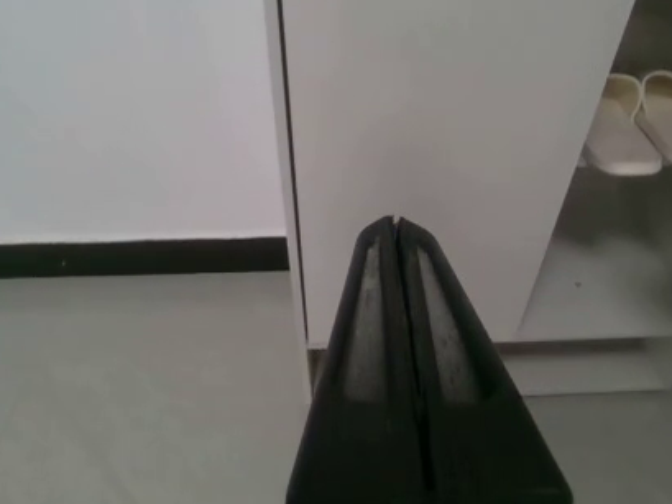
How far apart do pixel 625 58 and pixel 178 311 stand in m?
0.68

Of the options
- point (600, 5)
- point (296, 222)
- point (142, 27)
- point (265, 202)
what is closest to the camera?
point (600, 5)

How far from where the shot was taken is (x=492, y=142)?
408 mm

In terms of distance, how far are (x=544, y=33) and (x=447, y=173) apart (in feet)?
0.40

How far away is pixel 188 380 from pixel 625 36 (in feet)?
2.28

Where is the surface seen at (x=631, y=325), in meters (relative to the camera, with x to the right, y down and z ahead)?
(0.344, 0.086, 0.615)

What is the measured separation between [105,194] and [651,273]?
73.1cm

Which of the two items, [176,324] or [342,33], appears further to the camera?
[176,324]

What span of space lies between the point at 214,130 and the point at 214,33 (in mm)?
124

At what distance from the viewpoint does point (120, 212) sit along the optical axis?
0.78 m

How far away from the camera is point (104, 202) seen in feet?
2.51

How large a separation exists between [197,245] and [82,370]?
0.23 m

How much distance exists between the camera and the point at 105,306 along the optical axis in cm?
81.0

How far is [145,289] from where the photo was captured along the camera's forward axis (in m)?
0.83

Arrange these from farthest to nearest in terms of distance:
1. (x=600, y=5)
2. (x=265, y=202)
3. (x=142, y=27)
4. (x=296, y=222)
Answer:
1. (x=265, y=202)
2. (x=142, y=27)
3. (x=296, y=222)
4. (x=600, y=5)

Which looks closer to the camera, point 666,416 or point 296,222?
point 296,222

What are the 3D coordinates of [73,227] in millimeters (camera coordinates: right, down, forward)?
(-381, -35, 791)

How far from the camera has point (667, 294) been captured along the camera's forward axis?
64.7cm

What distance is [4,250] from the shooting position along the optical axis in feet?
2.65

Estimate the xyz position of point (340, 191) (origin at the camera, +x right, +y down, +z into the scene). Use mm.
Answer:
(4, -49, 433)

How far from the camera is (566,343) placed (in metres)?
0.72

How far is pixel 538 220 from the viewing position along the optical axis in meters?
0.47

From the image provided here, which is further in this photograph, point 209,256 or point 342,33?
point 209,256
